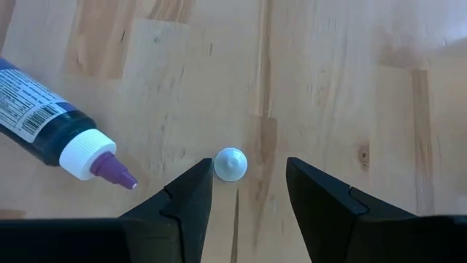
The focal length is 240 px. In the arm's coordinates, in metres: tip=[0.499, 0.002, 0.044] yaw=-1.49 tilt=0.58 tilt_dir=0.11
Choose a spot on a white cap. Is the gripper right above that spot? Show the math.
White cap: pixel (230, 164)
Going straight down, the gripper lands at: (249, 175)
Error right in the image ≈ -0.013 m
Error up in the image ≈ 0.006 m
Image right, in the arm's axes = (cos(yaw), sin(yaw)) = (cos(-1.49), sin(-1.49)) = (0.081, -0.997)
Image up, in the arm's axes = (-sin(yaw), cos(yaw)) = (0.997, 0.081)
Move = error right × image right + error up × image up = -0.013 × (0.081, -0.997) + 0.006 × (0.997, 0.081) = (0.005, 0.013) m
Goal = tip + move = (0.499, 0.002) + (0.005, 0.013) = (0.504, 0.015) m
Distance to move = √(0.005² + 0.013²) = 0.014 m
Lined up (within 0.02 m)? 0.014 < 0.02, so yes
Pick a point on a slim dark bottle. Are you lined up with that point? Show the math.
Slim dark bottle: pixel (54, 131)
Going straight down, the gripper lands at: (249, 175)
Error right in the image ≈ -0.106 m
Error up in the image ≈ 0.021 m
Image right, in the arm's axes = (cos(yaw), sin(yaw)) = (cos(-1.49), sin(-1.49)) = (0.081, -0.997)
Image up, in the arm's axes = (-sin(yaw), cos(yaw)) = (0.997, 0.081)
Move = error right × image right + error up × image up = -0.106 × (0.081, -0.997) + 0.021 × (0.997, 0.081) = (0.012, 0.107) m
Goal = tip + move = (0.499, 0.002) + (0.012, 0.107) = (0.511, 0.109) m
Distance to move = √(0.012² + 0.107²) = 0.108 m
Lined up (within 0.02 m)? 0.108 ≥ 0.02, so no
